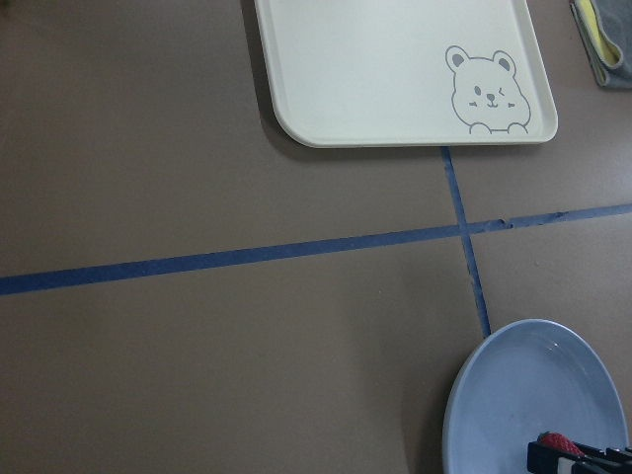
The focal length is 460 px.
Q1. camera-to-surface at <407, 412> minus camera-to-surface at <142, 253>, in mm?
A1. 56 mm

